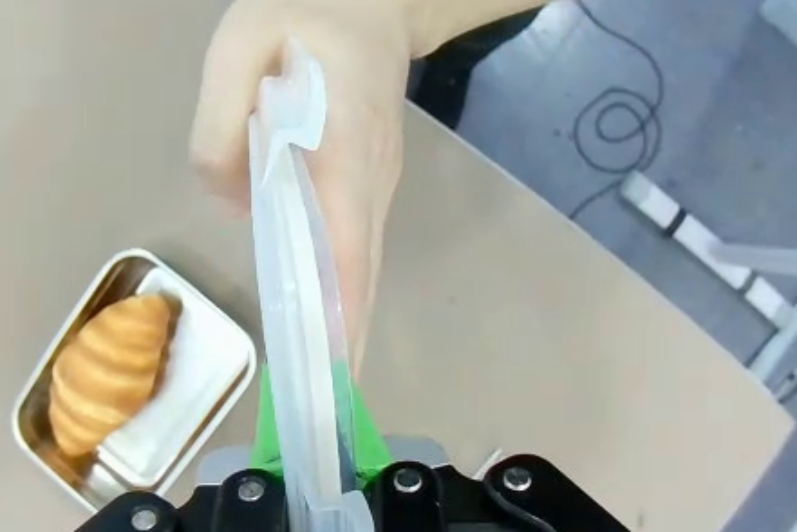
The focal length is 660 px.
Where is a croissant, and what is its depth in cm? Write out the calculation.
Position in the image: (105, 371)
Opposite edges: (76, 336), (144, 404)
Size in the image = sqrt((144 - 76)^2 + (404 - 336)^2) = 96 px
Physical size: about 7.0 cm
Distance = focal length * physical size / size in the image = 660 * 7.0 / 96 = 48.1 cm
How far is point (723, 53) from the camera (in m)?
1.381
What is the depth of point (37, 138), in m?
0.504
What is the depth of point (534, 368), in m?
0.457
